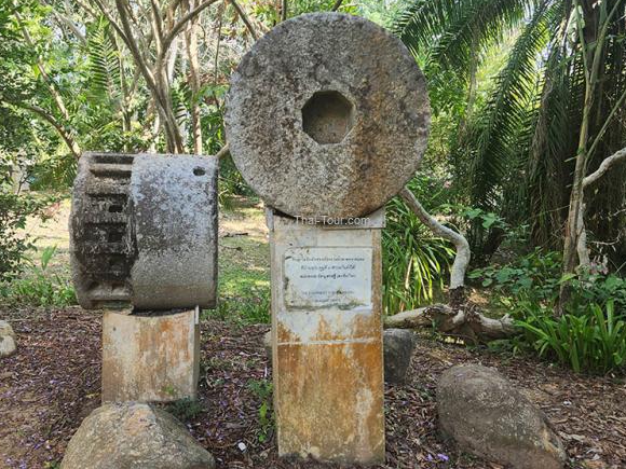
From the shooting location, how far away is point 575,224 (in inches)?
177

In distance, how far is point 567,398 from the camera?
3.54 meters

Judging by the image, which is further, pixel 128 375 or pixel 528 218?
pixel 528 218

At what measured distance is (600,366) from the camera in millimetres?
3957

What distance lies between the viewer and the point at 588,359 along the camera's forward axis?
13.1 ft

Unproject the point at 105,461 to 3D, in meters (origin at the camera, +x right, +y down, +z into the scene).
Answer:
(-0.85, 0.93, 2.15)

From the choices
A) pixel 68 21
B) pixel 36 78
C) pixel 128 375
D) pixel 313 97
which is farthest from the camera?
pixel 68 21

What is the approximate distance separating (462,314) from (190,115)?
3.64 meters

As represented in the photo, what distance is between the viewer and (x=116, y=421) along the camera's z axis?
2320mm

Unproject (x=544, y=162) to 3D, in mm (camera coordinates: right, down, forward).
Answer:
(2657, -834, 6198)

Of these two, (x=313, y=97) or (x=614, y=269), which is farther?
(x=614, y=269)

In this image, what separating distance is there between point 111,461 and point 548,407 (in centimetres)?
261

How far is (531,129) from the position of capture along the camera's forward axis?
21.3 feet

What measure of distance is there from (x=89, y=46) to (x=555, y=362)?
570 centimetres

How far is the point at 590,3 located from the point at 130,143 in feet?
16.9

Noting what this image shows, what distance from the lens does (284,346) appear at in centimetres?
245

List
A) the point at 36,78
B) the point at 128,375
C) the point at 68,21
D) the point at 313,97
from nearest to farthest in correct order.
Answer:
the point at 313,97 < the point at 128,375 < the point at 36,78 < the point at 68,21

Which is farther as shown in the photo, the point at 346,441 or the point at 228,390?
the point at 228,390

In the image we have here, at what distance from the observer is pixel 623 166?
5.75m

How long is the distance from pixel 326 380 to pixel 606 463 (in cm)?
152

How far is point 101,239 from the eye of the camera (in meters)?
2.72

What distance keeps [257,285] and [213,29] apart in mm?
4476

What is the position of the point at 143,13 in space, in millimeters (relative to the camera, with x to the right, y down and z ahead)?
(-2098, -2728, 6421)
